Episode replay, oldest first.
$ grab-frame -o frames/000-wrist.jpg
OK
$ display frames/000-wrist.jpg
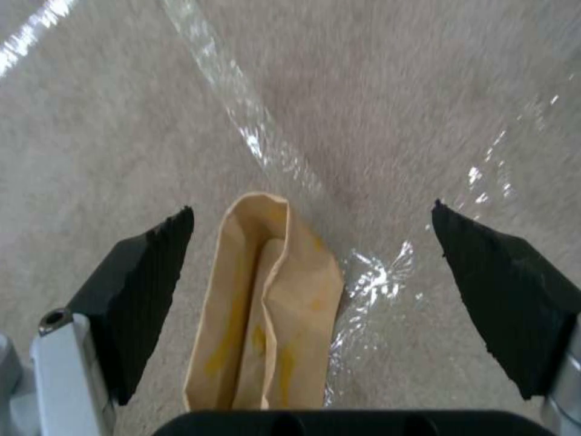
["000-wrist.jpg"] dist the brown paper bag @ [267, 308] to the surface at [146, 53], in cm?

Around 38.0 cm.

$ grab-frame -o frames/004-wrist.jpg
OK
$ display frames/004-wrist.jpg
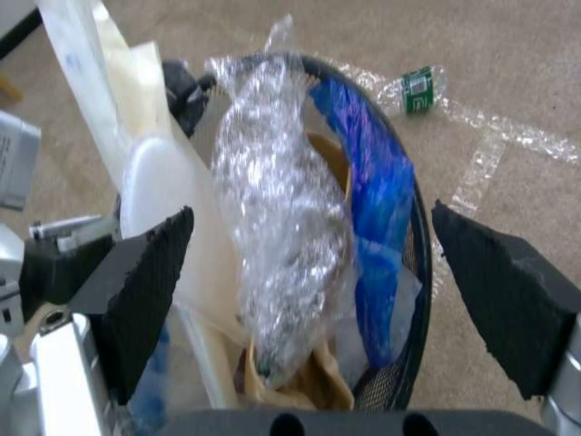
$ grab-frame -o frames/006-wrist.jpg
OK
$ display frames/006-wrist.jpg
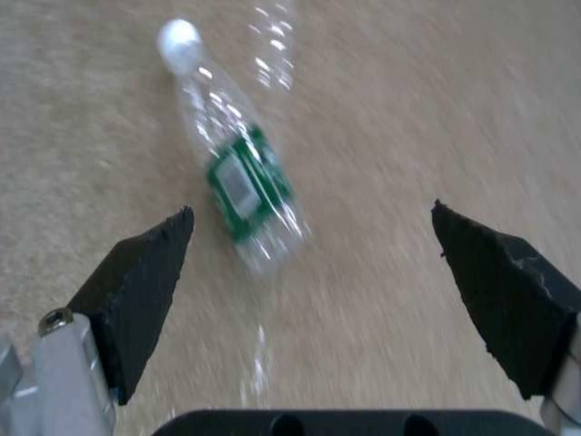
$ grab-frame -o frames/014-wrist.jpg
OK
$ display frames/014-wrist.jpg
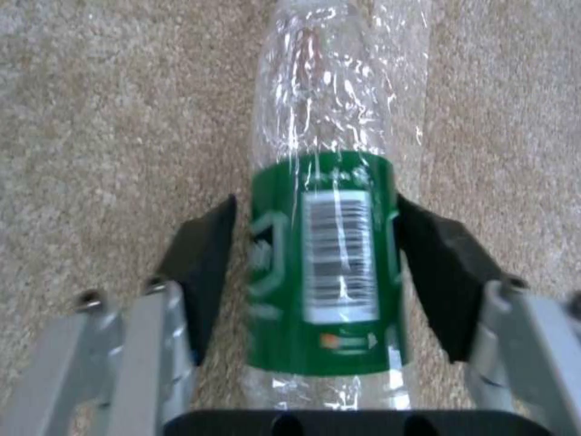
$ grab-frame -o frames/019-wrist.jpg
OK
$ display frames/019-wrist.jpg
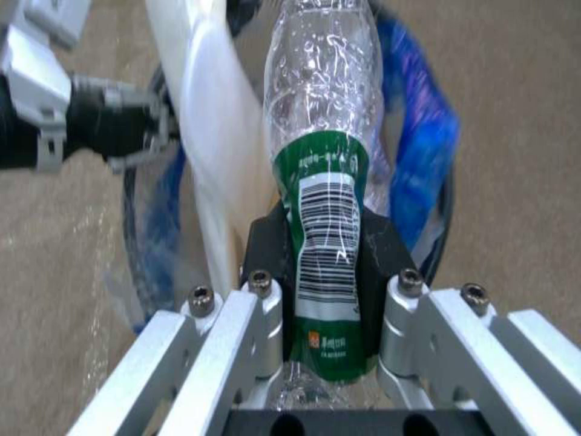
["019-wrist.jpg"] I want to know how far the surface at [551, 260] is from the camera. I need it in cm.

Around 56.5 cm.

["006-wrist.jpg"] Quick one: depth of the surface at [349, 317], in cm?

Around 32.0 cm.

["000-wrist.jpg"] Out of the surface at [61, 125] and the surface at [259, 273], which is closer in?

The surface at [259, 273].

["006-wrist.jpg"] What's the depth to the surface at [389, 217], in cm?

Around 35.3 cm.

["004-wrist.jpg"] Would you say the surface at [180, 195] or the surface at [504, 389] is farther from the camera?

The surface at [504, 389].

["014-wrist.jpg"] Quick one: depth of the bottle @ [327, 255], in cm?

Around 10.0 cm.

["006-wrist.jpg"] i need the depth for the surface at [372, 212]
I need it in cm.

Around 34.6 cm.

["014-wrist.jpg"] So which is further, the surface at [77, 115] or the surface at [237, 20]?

The surface at [237, 20].

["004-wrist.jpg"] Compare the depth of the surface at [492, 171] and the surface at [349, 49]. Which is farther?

The surface at [349, 49].

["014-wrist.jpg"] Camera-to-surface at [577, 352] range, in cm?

Around 6.3 cm.

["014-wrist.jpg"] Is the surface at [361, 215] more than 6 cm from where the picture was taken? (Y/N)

Y.

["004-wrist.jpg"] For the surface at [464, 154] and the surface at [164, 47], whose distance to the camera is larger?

The surface at [164, 47].

